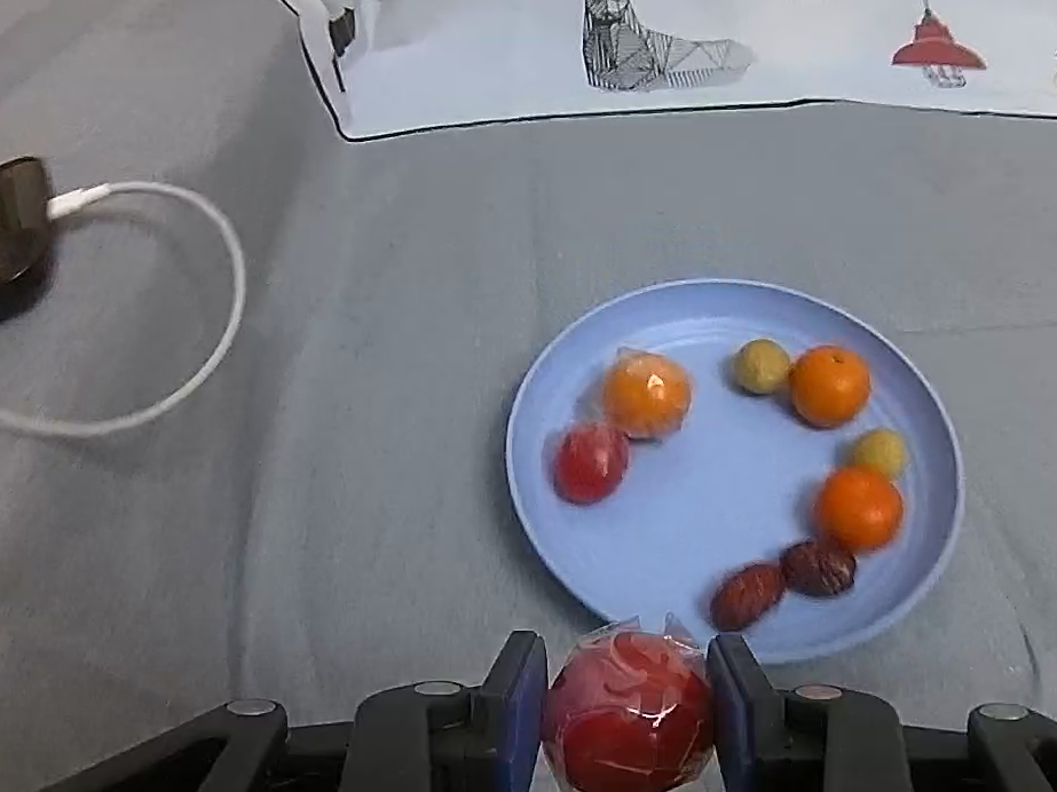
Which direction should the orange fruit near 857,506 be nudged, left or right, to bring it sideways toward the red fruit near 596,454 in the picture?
left

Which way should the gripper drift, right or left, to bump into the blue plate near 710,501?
right

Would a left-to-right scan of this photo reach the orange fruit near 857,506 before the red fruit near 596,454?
no

